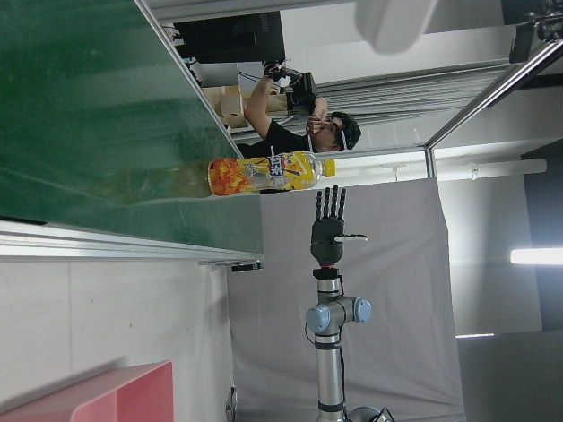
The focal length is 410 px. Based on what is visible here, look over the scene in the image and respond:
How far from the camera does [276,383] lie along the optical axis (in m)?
1.725

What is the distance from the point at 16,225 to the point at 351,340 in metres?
1.647

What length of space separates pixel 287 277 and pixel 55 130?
153.2 cm

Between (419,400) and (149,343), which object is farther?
(419,400)

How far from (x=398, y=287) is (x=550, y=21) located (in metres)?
1.170

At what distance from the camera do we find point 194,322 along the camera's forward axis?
48.87 inches

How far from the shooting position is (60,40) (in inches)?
11.17

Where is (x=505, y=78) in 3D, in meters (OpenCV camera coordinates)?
(0.521, -0.309, 0.963)

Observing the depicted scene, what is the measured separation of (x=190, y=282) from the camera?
1244mm

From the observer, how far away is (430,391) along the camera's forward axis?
167.9cm

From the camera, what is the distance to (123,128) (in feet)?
1.248

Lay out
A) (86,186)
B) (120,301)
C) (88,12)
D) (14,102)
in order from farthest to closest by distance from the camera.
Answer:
(120,301)
(88,12)
(86,186)
(14,102)

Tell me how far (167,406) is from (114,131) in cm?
56.7

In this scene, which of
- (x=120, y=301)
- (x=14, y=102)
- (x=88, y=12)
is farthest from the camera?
(x=120, y=301)

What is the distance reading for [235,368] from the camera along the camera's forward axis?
174.8 centimetres

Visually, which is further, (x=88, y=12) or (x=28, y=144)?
(x=88, y=12)

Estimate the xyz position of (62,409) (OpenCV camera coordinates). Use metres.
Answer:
(-0.248, 0.225, 0.467)

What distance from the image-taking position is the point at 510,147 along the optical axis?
3313 mm

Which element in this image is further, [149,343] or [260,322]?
[260,322]

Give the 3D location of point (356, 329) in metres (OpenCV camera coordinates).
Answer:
(0.312, 0.494, 1.727)

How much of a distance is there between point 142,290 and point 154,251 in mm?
501

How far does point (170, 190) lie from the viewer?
50.8 centimetres

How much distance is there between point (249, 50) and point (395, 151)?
797mm
